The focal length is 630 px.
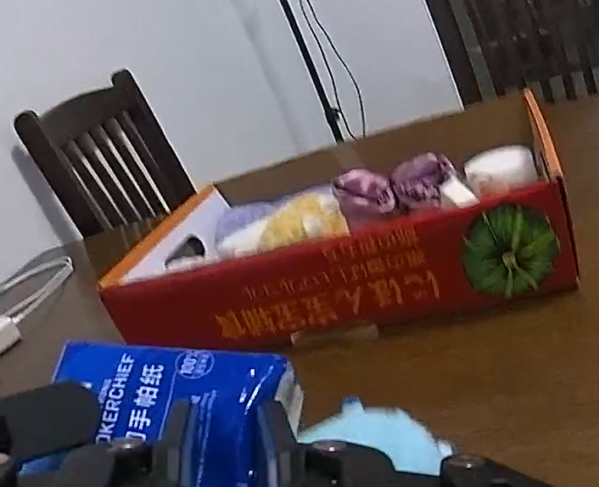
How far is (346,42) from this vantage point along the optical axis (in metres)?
1.988

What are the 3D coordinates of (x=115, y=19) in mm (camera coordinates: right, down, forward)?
(-425, -537, 1393)

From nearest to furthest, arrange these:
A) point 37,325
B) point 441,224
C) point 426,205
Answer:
point 441,224 < point 426,205 < point 37,325

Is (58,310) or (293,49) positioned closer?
(58,310)

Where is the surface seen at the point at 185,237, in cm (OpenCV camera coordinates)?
(-10.2, -0.6, 56.1)

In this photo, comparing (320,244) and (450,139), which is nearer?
(320,244)

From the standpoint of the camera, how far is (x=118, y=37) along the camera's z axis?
1.394m

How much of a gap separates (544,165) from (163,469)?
0.372 m

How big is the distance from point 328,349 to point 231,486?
0.864ft

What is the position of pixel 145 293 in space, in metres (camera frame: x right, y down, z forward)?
(-0.107, 0.034, 0.430)

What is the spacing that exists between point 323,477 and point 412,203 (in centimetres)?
43.0

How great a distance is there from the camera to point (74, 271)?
819 millimetres

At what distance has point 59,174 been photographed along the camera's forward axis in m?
1.020

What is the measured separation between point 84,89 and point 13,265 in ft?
1.482

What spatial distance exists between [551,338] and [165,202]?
3.616 feet

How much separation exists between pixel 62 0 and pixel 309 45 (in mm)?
942

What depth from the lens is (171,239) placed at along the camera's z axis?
543 mm

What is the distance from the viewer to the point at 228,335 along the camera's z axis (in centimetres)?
42.9

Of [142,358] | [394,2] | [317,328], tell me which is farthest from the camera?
[394,2]

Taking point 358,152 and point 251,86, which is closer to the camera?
point 358,152

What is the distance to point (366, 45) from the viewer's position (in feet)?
6.504

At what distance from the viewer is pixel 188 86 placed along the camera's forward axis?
1.645 meters

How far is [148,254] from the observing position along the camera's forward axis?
0.506 metres
